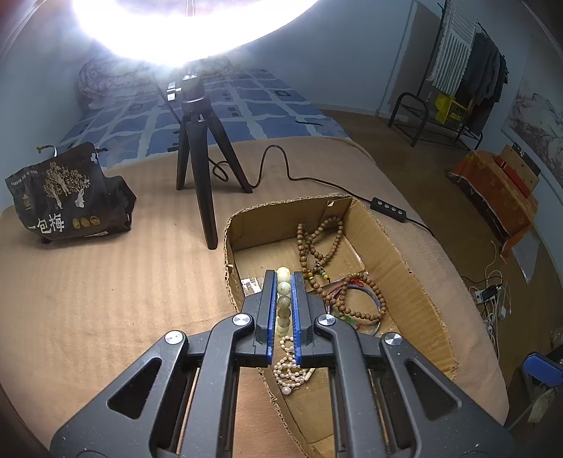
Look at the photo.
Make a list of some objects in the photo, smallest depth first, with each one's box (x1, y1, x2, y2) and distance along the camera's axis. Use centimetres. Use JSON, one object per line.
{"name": "white pearl necklace", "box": [273, 336, 314, 395], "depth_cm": 17.0}
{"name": "black tripod ring light", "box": [168, 74, 252, 249], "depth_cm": 19.6}
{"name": "cardboard box", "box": [224, 196, 455, 458], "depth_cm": 25.9}
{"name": "black inline cable controller", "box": [370, 198, 407, 223], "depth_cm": 33.8}

